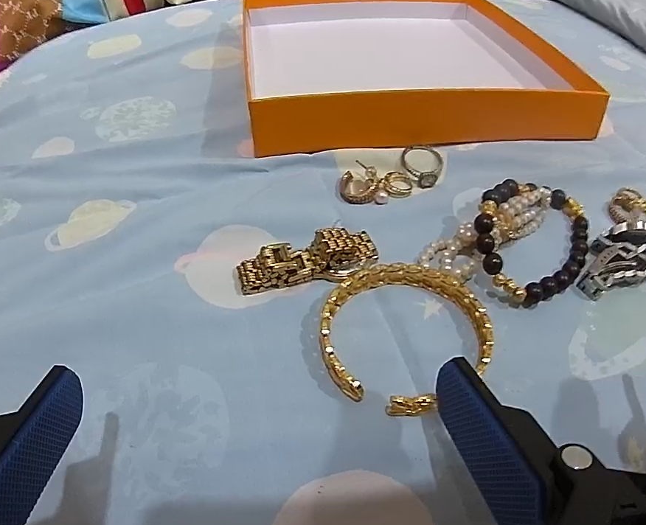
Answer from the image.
**Question:** Quick one: depth of the spot at column 486, row 441? Use a full sentence.
**Answer:** The photo places the spot at column 486, row 441 at a depth of 8.9 cm.

**Question:** Estimate how far the empty orange box at column 424, row 117 lies from the spot at column 572, row 271 in the physical scene. Use a full sentence.
**Answer:** The direct distance between the spot at column 572, row 271 and the empty orange box at column 424, row 117 works out to 10.3 cm.

**Question:** How far is the silver watch at column 623, row 261 from me, looking through this camera? Use a full sentence.
**Answer:** The silver watch at column 623, row 261 lies at roughly 16.1 cm from the camera.

**Question:** Please determine whether the spot at column 101, row 477 is closer to the camera than the empty orange box at column 424, row 117.
**Answer:** yes

